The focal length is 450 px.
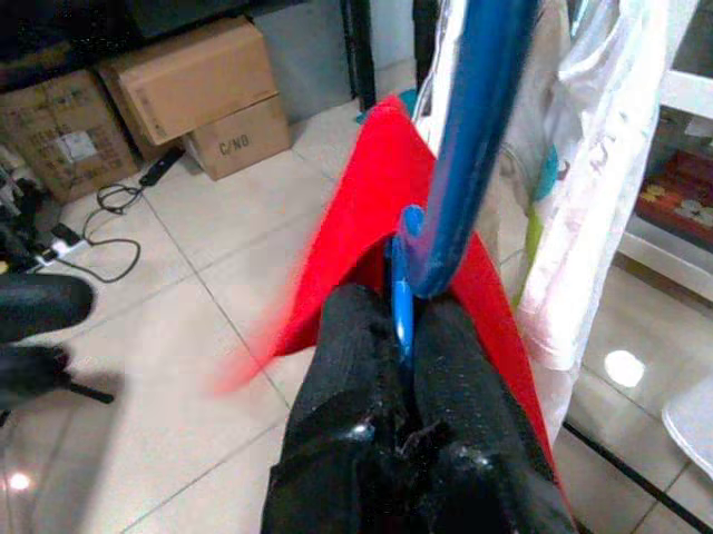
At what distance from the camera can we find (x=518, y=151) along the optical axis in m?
0.47

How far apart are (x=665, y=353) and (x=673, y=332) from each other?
62mm

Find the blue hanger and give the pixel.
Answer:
[402,295]

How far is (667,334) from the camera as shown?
3.141ft

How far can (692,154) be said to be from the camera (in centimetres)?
89.2

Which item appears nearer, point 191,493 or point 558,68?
point 558,68

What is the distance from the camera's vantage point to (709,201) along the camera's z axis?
98.7 cm

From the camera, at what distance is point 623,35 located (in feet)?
0.99

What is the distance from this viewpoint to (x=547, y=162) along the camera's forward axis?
470 mm

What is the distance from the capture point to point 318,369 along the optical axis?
0.07 m

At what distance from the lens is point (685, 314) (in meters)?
0.98

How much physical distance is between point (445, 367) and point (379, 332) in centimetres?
1.1

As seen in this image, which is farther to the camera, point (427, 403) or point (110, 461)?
point (110, 461)

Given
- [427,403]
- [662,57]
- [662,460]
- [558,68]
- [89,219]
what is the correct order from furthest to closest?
[89,219]
[662,460]
[558,68]
[662,57]
[427,403]

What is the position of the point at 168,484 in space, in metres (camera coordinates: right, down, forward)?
(-0.375, 0.446, 0.891)

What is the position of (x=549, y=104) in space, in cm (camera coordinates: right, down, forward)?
(18.4, -15.0, 42.3)

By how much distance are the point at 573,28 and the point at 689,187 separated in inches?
33.10

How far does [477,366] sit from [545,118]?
439 mm
